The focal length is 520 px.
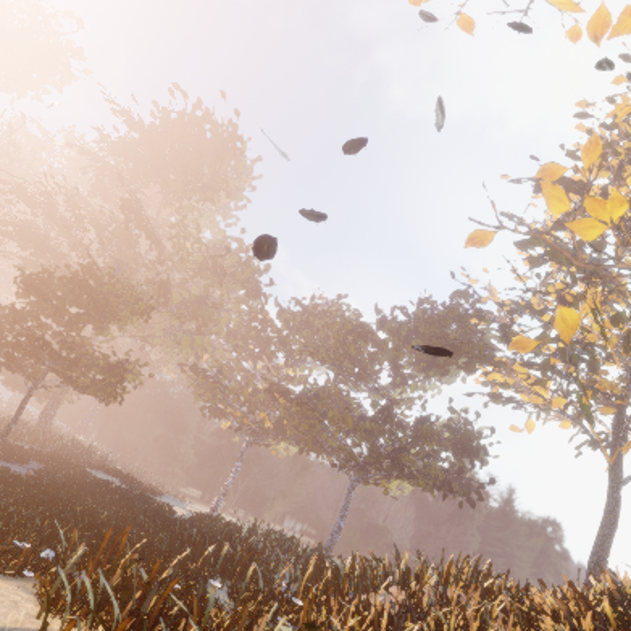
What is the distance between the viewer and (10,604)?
24.2 ft

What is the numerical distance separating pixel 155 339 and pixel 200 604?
33.1 metres

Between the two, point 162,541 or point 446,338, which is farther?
point 446,338

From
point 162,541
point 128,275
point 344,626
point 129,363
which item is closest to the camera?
point 344,626

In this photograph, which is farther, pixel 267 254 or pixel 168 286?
pixel 168 286

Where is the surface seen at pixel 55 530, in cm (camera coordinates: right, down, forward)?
(-560, 469, 1146)

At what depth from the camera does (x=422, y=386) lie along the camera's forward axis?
3403 centimetres

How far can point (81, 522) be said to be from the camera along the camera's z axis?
1327cm

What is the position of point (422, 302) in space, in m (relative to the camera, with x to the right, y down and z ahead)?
(7.53, -0.84, 35.61)

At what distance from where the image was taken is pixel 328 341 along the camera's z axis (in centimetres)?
4658

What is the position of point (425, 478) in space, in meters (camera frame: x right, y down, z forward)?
(7.05, 10.38, 32.07)

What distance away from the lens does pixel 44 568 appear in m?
8.62

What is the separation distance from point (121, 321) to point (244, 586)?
16.2 meters

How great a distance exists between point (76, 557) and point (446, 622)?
7222 millimetres

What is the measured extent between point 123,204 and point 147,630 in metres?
28.8

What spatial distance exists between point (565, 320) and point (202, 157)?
110 ft

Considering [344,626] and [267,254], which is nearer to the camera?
[267,254]

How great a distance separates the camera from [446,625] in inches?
414

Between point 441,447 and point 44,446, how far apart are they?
81.3 ft

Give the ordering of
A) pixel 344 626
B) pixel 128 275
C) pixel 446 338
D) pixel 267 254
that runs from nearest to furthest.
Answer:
pixel 267 254 < pixel 344 626 < pixel 446 338 < pixel 128 275

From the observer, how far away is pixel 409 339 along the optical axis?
3365cm

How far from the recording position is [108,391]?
22.5 meters

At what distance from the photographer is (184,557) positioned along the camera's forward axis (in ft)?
43.6
